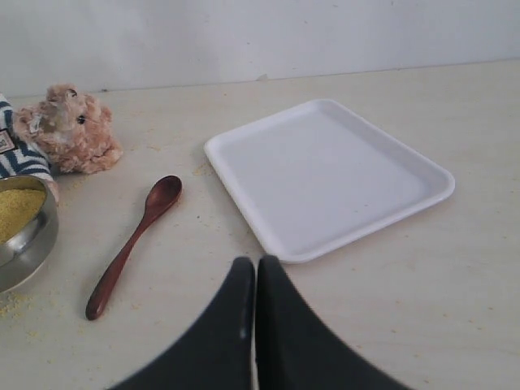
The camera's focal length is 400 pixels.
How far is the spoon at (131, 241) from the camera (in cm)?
43.2
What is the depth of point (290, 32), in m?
0.633
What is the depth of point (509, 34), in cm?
56.4
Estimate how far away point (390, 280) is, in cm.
32.1
